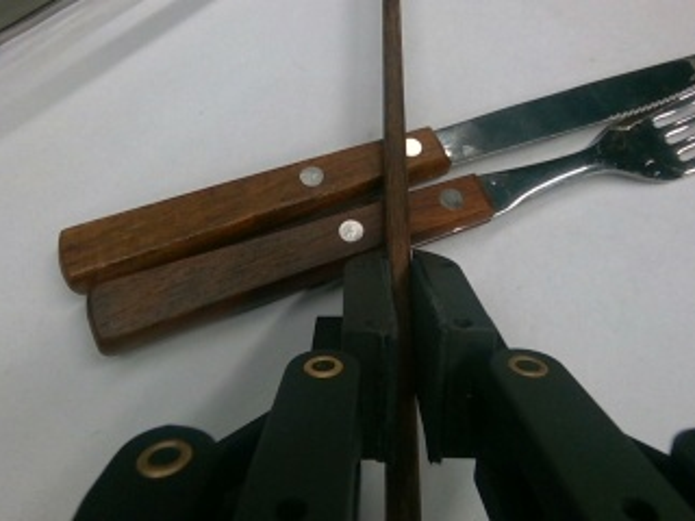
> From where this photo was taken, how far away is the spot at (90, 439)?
10.3 cm, roughly.
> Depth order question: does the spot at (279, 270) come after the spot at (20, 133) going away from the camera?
No
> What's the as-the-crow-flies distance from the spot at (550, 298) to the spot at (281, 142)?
Just about 8.5 cm.
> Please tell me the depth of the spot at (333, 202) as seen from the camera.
12.0 cm or so.
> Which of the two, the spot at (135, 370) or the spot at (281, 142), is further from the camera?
The spot at (281, 142) is the more distant one.
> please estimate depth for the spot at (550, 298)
The depth is 12.0 cm.
